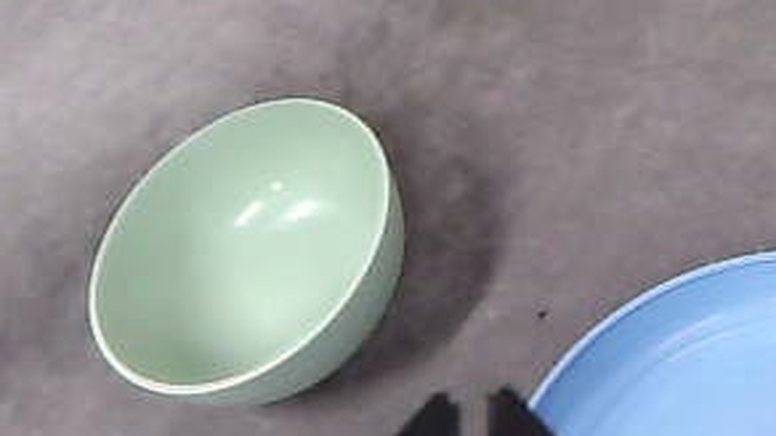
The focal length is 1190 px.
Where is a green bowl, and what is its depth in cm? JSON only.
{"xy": [248, 261], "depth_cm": 54.8}
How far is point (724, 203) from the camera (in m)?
0.47
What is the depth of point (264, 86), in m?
0.62
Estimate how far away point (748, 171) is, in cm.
47.0
